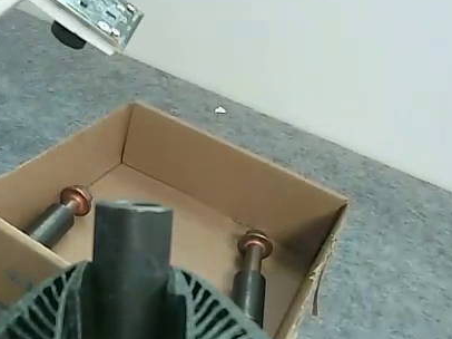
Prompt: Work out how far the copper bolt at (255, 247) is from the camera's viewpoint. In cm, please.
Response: 30.3

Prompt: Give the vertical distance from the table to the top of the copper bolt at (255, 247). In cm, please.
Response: 2.0

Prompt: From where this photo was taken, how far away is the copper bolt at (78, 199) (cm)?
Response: 30.5

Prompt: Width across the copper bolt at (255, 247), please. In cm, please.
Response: 2.0

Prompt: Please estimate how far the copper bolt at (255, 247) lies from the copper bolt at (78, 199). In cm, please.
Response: 11.1

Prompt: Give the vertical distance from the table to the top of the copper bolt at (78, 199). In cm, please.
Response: 2.1

